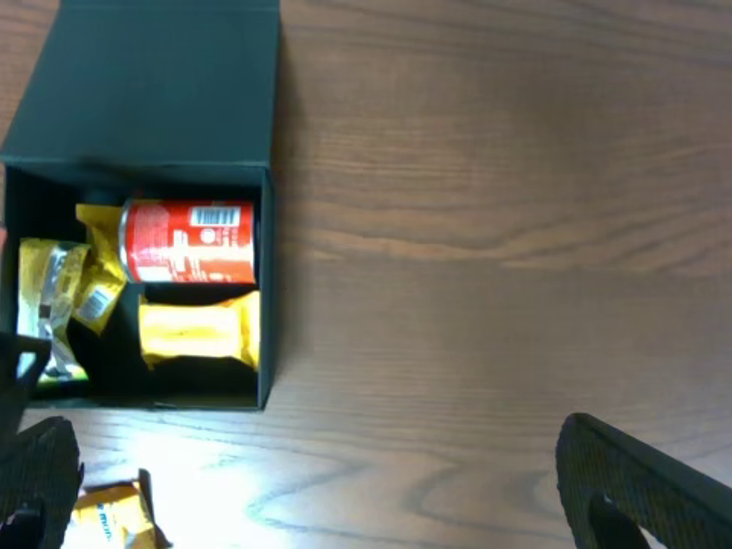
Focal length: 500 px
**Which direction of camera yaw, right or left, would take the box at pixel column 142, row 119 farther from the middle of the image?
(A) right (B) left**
(A)

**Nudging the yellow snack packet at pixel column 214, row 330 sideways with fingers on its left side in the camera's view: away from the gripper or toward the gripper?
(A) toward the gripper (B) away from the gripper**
(A)

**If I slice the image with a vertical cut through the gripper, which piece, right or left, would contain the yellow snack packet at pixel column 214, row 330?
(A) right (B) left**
(B)

